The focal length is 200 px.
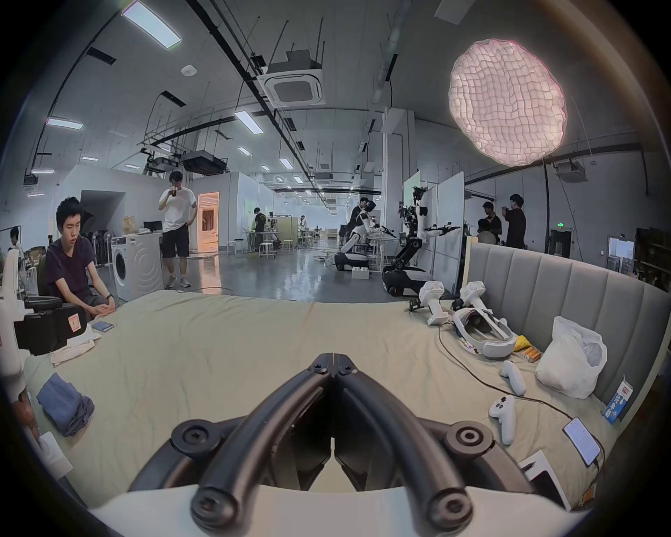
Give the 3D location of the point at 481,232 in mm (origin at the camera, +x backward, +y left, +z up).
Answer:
(-2715, -2450, 605)

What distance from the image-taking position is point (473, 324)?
2.225ft

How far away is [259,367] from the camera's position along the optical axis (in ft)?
1.559

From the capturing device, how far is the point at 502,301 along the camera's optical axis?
686 millimetres

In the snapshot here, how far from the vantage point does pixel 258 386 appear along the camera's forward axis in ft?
1.327

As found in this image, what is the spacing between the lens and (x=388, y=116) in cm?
339.9

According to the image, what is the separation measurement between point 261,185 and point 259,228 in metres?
1.970

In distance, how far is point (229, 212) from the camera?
616.5cm

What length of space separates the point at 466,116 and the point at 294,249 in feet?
20.148

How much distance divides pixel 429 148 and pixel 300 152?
15.349 ft

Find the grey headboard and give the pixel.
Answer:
(567, 294)

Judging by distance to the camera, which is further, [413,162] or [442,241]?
[413,162]

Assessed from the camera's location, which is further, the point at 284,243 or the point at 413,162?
the point at 284,243

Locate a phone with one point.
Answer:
(580,439)

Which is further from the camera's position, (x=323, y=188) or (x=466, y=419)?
(x=323, y=188)

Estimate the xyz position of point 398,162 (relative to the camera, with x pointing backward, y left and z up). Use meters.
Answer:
(-5.300, -1.926, 3.249)

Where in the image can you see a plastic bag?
[569, 359]

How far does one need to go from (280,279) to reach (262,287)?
512mm

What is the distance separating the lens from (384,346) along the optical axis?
2.033ft

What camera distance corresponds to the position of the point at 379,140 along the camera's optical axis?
18.829 ft

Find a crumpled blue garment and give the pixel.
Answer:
(63,403)
